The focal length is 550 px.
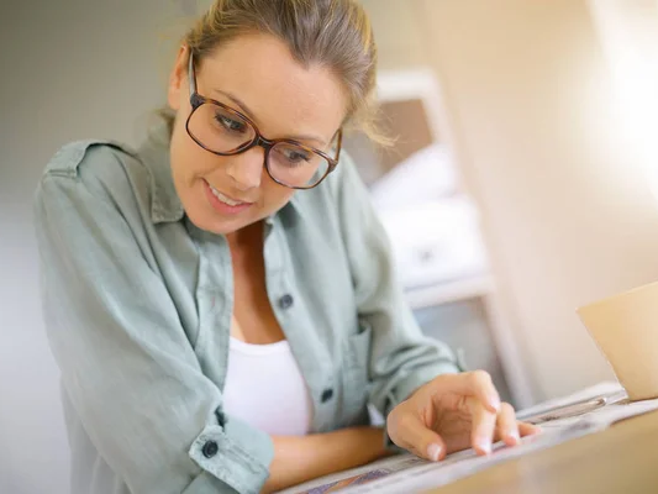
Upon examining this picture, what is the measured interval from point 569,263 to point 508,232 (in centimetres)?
14

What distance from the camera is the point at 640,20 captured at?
104 centimetres

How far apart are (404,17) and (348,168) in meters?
0.43

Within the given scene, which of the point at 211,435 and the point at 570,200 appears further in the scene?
the point at 570,200

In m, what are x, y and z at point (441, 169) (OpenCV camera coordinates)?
(0.23, -0.16, 1.14)

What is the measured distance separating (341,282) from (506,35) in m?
0.73

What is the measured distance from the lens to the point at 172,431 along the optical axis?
500 millimetres

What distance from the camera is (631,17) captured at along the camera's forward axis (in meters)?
1.05

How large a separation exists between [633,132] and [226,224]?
2.89 feet

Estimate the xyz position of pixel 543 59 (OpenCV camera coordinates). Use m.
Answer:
(0.45, -0.39, 1.14)

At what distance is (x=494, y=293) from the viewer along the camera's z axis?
113 cm

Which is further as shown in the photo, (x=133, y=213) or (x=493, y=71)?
(x=493, y=71)

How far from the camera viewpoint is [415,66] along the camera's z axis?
1.11 meters

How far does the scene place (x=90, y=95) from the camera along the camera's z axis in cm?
72

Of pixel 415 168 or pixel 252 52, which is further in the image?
pixel 415 168

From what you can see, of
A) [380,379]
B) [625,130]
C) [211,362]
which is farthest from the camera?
[625,130]

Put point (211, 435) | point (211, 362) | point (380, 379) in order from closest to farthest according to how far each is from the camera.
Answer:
point (211, 435), point (211, 362), point (380, 379)

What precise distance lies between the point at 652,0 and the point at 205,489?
111 centimetres

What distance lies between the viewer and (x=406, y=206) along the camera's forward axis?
1.10 m

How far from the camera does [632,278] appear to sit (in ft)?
3.49

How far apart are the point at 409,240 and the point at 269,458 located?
25.1 inches

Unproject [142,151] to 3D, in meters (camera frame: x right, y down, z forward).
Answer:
(-0.23, -0.12, 0.66)

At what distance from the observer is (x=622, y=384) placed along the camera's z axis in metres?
0.53
